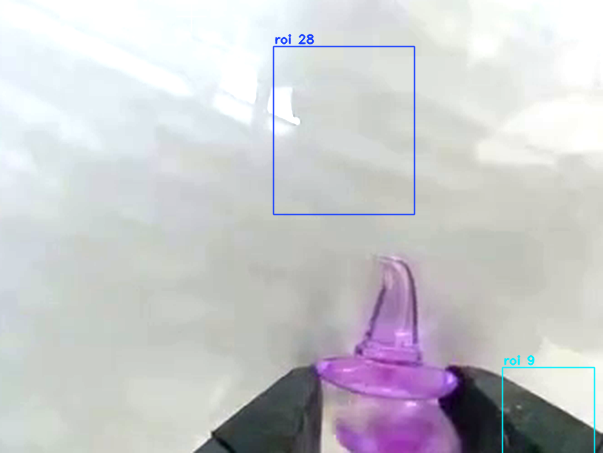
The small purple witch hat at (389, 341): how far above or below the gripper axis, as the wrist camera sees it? 0.6 inches up.
